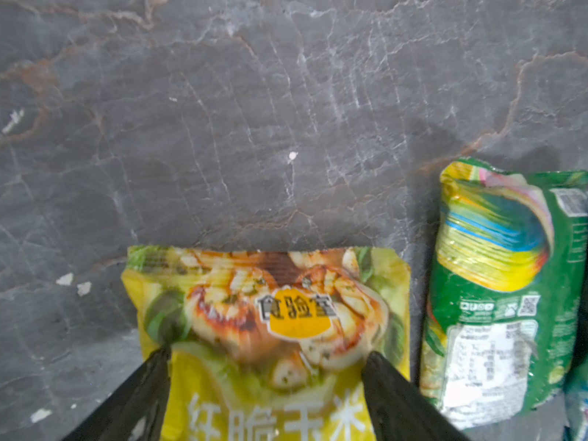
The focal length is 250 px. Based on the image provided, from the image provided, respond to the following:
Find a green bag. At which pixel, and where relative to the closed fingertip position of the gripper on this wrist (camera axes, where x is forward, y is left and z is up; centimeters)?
[503, 285], offset (4.8, -11.9, 1.9)

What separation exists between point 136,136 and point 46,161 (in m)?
0.034

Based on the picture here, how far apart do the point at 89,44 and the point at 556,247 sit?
24.4 cm

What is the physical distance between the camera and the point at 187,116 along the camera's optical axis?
4.10 inches

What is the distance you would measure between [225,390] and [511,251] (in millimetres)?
152

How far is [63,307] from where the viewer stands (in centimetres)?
9.1

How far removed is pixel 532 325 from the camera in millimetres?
155

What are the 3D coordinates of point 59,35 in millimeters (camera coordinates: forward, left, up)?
(84, 89, 66)

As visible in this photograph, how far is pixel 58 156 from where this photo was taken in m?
0.087

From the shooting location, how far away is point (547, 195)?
0.512 ft

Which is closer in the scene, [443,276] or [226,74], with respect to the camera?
[226,74]

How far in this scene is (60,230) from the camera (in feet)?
0.292

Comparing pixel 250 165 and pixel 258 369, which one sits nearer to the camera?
pixel 258 369

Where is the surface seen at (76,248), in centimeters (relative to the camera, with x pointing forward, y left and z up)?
(9.2, 8.9, -1.1)

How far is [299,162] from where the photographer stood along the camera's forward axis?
126 mm

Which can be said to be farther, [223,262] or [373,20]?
[373,20]

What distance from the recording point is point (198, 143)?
107 millimetres

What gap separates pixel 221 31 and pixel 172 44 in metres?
0.022

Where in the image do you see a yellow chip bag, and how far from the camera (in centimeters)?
(266, 302), 8.8 centimeters
